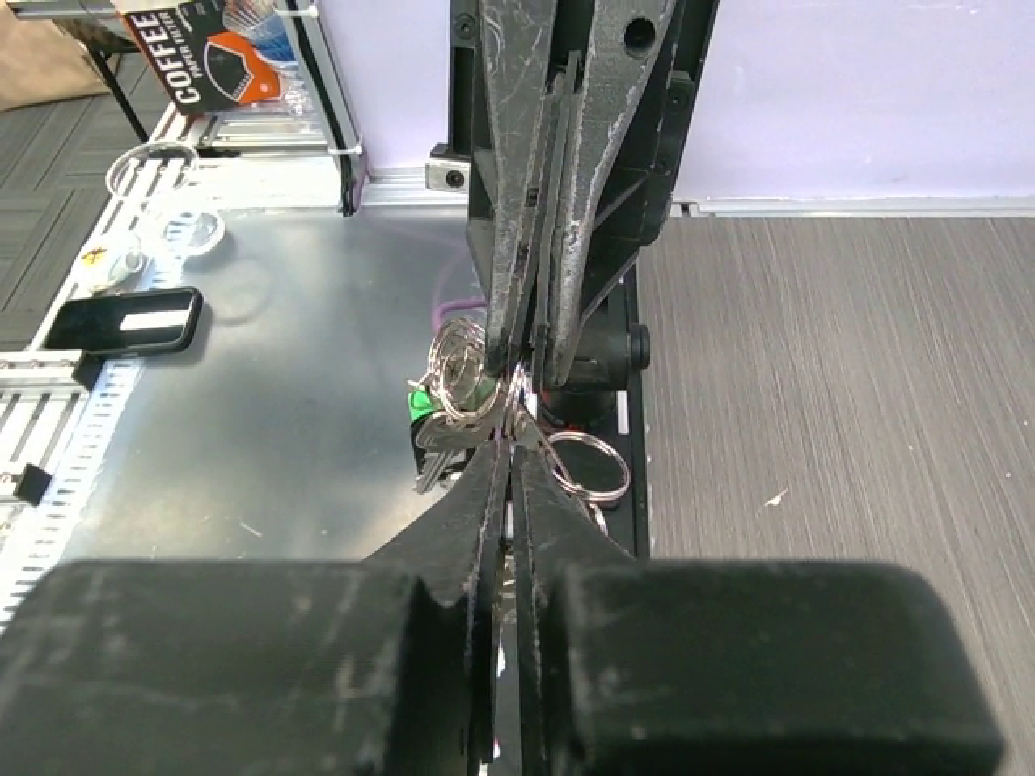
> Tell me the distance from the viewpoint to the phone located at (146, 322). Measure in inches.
24.2 inches
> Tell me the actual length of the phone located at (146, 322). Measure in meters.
0.148 meters
